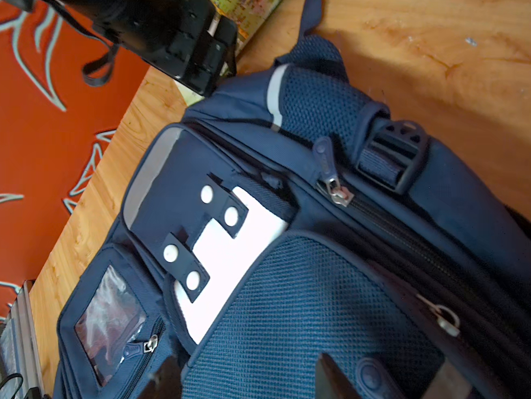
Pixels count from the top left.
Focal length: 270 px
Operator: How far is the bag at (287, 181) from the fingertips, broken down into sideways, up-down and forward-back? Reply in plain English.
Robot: 0.031 m to the right, 0.017 m up and 0.120 m forward in the gripper frame.
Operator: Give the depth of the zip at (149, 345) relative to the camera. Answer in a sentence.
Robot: The depth is 0.236 m.
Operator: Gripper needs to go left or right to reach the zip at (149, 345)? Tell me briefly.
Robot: Easy: left.
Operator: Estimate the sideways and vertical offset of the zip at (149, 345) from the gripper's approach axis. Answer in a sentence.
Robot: The sideways and vertical offset from the gripper's axis to the zip at (149, 345) is 0.082 m to the left and 0.117 m down.
